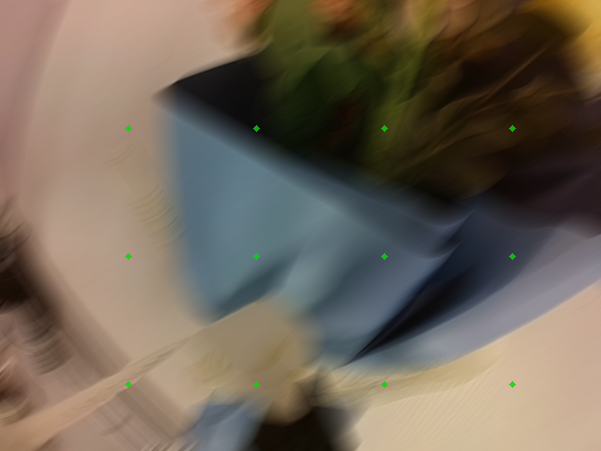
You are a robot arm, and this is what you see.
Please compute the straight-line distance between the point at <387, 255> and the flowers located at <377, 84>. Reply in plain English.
Straight-line distance, the point at <387, 255> to the flowers located at <377, 84>: 0.075 meters.

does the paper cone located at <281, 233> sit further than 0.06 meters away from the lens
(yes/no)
Yes.

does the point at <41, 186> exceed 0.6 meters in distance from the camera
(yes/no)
No.

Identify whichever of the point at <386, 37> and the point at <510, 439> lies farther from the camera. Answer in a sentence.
In this photo, of the point at <386, 37> and the point at <510, 439>, the more distant one is the point at <510, 439>.

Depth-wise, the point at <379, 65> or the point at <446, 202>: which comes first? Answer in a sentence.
The nearer to the camera, of the point at <379, 65> and the point at <446, 202>, is the point at <379, 65>.

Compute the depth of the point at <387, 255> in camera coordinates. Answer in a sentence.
The camera depth at the point at <387, 255> is 0.109 meters.

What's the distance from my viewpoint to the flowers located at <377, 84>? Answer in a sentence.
The flowers located at <377, 84> appear at a camera distance of 0.130 meters.

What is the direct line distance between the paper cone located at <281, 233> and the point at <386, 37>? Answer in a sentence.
distance from the paper cone located at <281, 233> to the point at <386, 37> is roughly 0.099 meters

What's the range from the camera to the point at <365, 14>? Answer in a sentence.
The distance between the lens and the point at <365, 14> is 0.130 meters.

